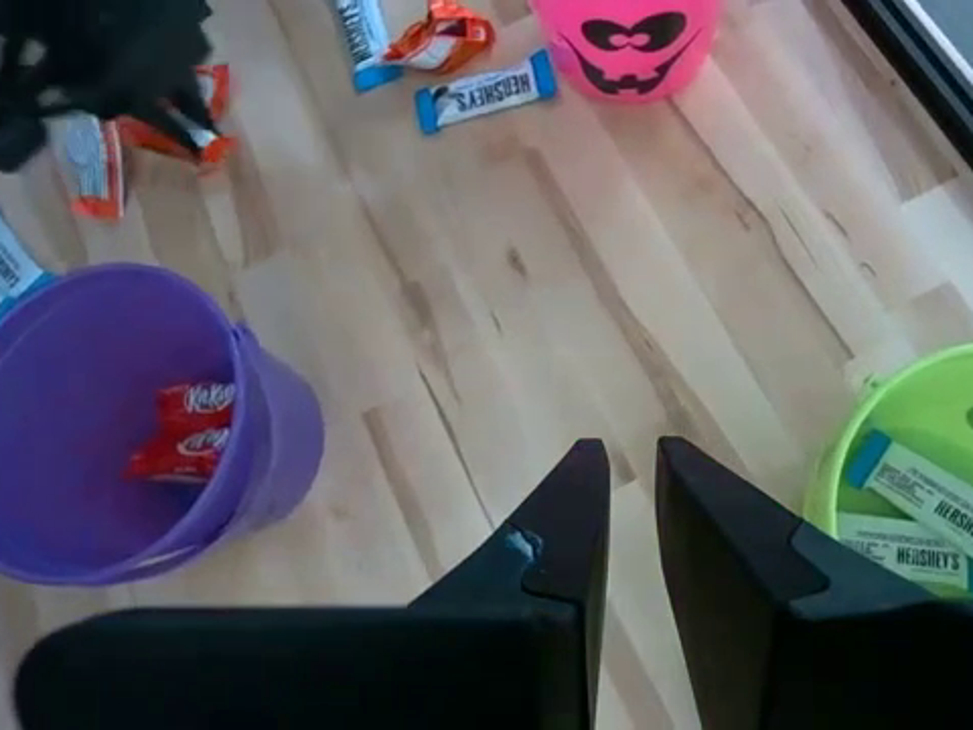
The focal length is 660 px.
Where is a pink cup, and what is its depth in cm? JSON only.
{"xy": [629, 43], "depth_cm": 36.9}
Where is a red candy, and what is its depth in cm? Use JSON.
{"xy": [177, 457], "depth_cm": 38.2}
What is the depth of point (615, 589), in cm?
36.5
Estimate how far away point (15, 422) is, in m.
0.32
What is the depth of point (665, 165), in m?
0.42
